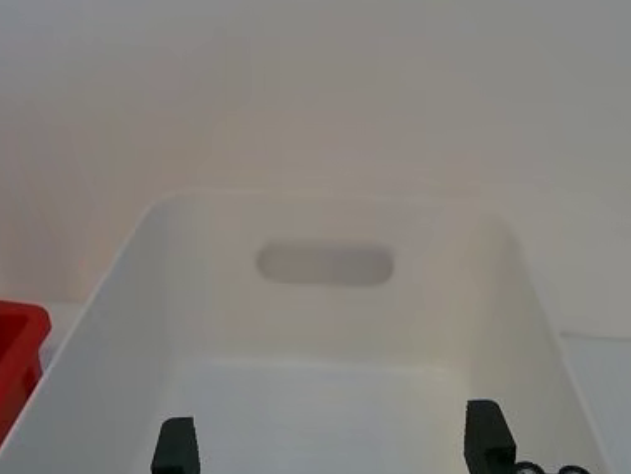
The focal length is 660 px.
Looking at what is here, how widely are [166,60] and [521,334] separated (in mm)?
238

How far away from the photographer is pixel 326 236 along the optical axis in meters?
0.374

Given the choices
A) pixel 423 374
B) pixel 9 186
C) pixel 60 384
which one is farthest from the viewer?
pixel 9 186

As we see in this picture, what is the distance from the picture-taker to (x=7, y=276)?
459 millimetres

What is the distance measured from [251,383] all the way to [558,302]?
208 millimetres

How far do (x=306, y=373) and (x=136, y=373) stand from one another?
0.109 metres

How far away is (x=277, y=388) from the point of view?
0.388 m

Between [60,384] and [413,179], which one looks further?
[413,179]

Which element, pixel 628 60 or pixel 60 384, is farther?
pixel 628 60

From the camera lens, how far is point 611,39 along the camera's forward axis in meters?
0.340

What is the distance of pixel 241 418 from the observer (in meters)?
0.369

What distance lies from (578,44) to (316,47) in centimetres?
13.9

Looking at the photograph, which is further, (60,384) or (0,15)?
(0,15)

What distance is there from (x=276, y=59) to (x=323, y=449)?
213mm

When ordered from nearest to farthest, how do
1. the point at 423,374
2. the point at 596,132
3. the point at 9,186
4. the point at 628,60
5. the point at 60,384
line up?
the point at 60,384 < the point at 628,60 < the point at 596,132 < the point at 423,374 < the point at 9,186

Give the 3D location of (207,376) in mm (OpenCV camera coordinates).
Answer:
(-64, 83, 393)

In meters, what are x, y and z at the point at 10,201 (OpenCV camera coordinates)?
(-0.197, -0.023, 0.424)

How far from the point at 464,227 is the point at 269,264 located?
112 millimetres

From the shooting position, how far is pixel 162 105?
1.250 ft

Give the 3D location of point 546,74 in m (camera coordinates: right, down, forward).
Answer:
(0.125, -0.088, 0.353)

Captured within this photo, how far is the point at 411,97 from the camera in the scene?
0.367 meters

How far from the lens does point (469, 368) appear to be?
375mm

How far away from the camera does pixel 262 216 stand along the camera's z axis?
37.0 cm
